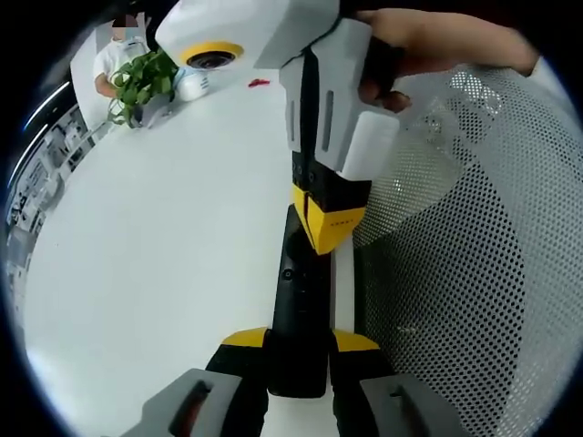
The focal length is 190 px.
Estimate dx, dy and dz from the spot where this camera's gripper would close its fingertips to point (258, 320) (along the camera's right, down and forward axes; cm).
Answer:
(-2.9, 1.3, 0.5)

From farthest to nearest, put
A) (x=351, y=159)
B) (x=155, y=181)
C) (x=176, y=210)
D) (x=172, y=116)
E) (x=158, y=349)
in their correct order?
(x=172, y=116), (x=155, y=181), (x=176, y=210), (x=158, y=349), (x=351, y=159)

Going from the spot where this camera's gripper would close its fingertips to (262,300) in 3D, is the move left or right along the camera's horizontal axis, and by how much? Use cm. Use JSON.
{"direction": "left", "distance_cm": 2.7}

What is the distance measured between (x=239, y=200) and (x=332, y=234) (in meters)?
0.12

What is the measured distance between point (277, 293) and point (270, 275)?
0.03m

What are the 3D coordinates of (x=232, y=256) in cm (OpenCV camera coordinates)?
(-5.9, 1.9, 15.7)

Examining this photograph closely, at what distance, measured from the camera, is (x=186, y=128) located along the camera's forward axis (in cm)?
30.6

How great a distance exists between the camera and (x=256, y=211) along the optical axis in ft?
0.60

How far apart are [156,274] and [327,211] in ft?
0.55

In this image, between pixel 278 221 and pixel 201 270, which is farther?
pixel 278 221

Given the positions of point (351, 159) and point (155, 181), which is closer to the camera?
point (351, 159)

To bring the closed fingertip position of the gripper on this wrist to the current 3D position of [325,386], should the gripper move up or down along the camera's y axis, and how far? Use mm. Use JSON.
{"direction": "down", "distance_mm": 36}

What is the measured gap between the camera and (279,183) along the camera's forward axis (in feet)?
0.67

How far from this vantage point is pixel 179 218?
0.18m

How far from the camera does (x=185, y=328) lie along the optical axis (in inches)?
4.75

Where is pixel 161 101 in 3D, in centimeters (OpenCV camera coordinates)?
(-38.2, -36.2, 32.1)

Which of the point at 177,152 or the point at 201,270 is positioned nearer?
the point at 201,270

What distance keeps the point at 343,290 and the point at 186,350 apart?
135 millimetres

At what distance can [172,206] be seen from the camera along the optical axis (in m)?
0.19

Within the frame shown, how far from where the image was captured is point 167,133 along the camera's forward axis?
12.10 inches

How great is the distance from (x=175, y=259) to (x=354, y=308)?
164 millimetres

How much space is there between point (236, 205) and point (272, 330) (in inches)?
5.12

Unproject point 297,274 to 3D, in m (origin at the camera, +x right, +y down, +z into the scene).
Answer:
(-0.003, 0.026, 0.121)

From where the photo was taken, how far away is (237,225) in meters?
0.17

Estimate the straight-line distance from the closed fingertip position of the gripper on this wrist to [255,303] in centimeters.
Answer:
3.4

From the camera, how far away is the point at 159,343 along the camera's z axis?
4.31 inches

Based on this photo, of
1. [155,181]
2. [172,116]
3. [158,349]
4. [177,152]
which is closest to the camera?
[158,349]
